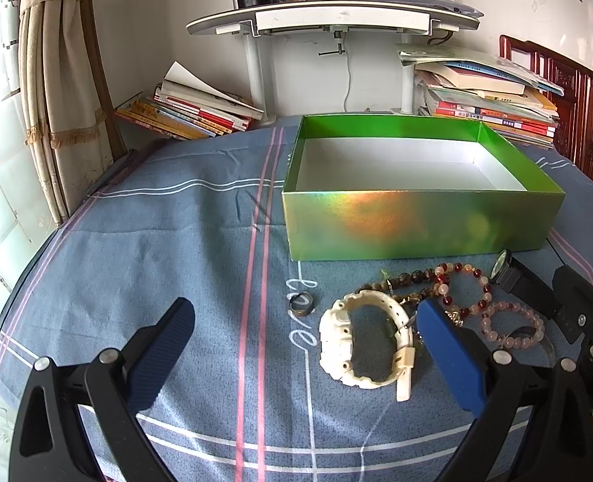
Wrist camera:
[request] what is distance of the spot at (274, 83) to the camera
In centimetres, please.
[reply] 58.4 centimetres from the camera.
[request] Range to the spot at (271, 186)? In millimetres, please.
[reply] 354 millimetres, roughly.
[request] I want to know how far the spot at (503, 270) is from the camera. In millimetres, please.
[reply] The depth is 176 millimetres.
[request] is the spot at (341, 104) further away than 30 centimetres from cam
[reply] yes
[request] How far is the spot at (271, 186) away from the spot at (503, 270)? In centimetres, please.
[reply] ~28.7 centimetres
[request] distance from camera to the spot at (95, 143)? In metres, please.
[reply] It's roughly 0.378 metres from the lens.
